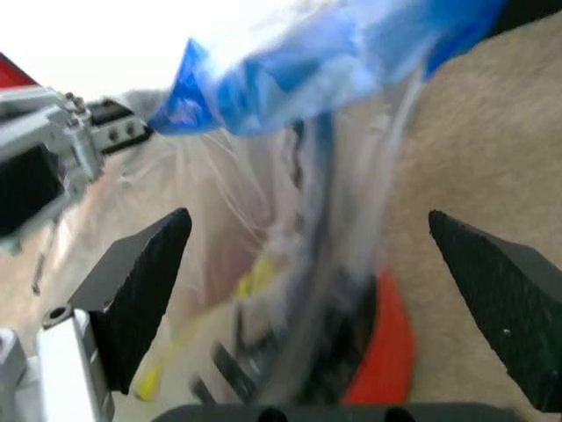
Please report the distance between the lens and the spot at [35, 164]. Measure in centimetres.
Maybe 15.5 cm.

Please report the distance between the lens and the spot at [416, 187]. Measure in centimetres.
Maybe 37.6 cm.

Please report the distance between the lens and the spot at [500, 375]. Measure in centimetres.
Maybe 26.6 cm.

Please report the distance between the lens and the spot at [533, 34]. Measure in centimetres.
Maybe 35.0 cm.

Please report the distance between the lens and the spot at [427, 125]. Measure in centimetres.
Maybe 39.6 cm.

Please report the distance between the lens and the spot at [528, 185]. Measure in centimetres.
Maybe 30.4 cm.

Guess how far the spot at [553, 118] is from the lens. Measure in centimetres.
The spot at [553, 118] sits about 31.0 cm away.

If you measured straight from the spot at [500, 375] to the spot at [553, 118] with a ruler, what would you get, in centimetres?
It's about 21.9 cm.

